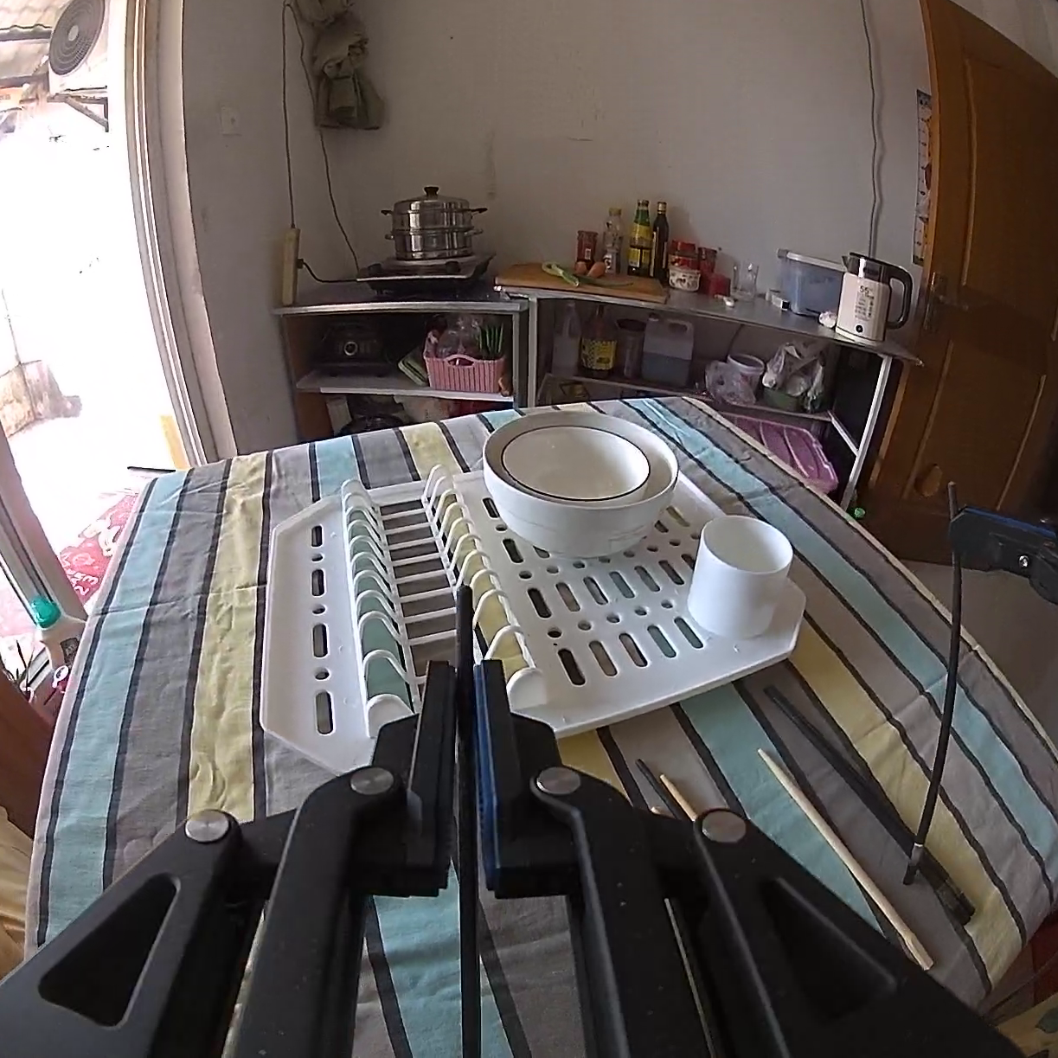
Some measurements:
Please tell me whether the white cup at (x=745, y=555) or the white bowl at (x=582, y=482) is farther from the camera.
white bowl
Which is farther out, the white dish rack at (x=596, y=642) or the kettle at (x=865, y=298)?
kettle
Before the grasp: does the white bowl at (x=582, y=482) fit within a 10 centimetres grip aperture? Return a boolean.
False
